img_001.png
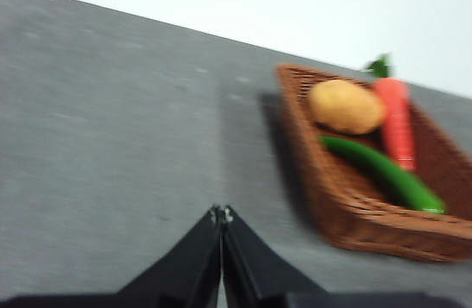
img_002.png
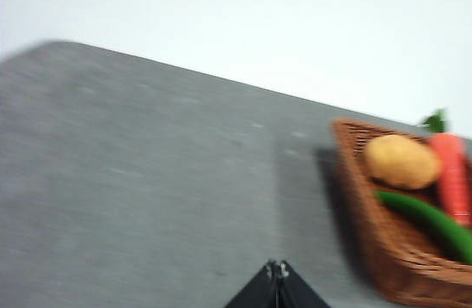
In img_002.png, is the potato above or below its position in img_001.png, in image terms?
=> below
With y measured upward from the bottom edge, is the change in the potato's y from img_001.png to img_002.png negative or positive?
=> negative
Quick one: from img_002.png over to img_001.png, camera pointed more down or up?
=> down
